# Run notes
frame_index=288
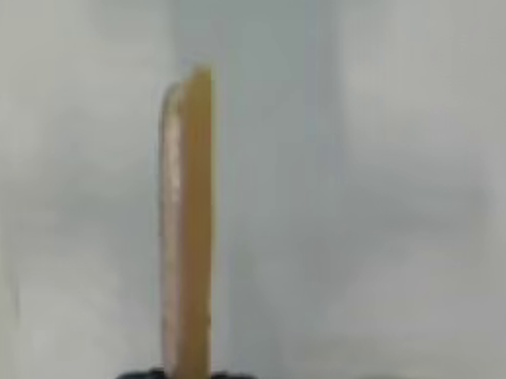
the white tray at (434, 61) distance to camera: 295 millimeters.
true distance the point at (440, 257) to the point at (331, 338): 43 millimeters.
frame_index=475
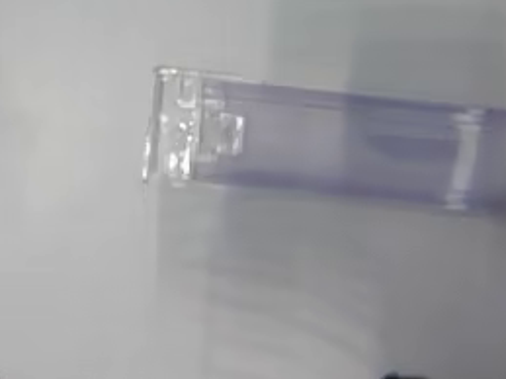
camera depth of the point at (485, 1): 318 millimeters.
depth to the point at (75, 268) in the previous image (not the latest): 284 millimeters.
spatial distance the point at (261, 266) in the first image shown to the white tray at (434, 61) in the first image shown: 82 millimeters.
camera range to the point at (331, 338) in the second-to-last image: 302 millimeters.
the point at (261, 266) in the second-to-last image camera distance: 295 millimeters.
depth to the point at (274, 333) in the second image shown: 327 millimeters.
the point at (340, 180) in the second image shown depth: 322 millimeters.
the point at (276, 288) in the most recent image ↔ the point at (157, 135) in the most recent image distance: 65 millimeters.
